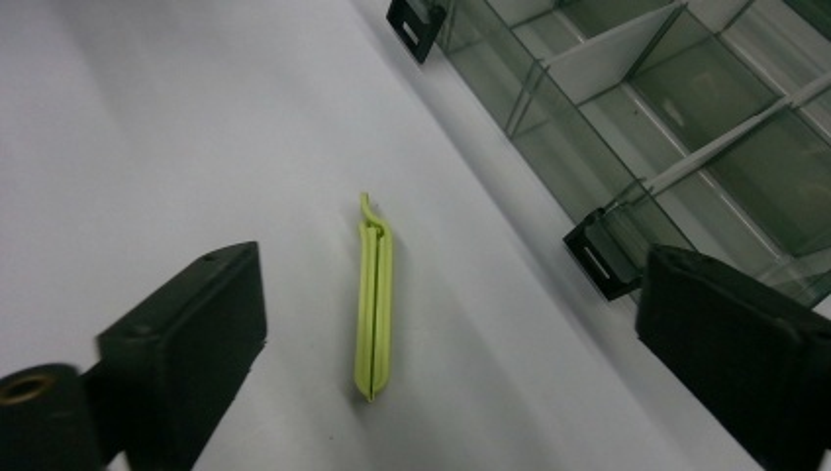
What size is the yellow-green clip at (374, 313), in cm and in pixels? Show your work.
True size ~ 5.8 cm
Edges: (371, 399), (378, 215)
Apparent size = sqrt((378 - 371)**2 + (399 - 215)**2) = 184 px
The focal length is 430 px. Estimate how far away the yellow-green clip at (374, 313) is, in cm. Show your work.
Distance from the camera = focal length * true size / apparent size = 430 * 5.8 / 184 = 13.6 cm
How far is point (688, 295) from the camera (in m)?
0.077
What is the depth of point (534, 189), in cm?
16.5
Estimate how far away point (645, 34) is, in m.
0.155
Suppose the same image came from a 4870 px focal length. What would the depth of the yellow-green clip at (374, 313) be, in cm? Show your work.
Distance from the camera = focal length * true size / apparent size = 4870 * 5.8 / 184 = 153.5 cm
